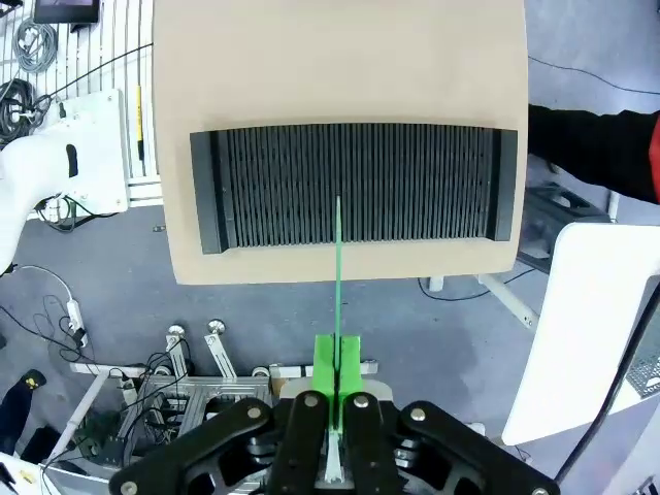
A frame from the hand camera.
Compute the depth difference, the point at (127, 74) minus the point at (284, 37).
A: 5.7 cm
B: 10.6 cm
B
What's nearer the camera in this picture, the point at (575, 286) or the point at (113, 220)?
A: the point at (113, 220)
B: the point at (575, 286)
B
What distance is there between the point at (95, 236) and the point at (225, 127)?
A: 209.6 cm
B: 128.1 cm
B
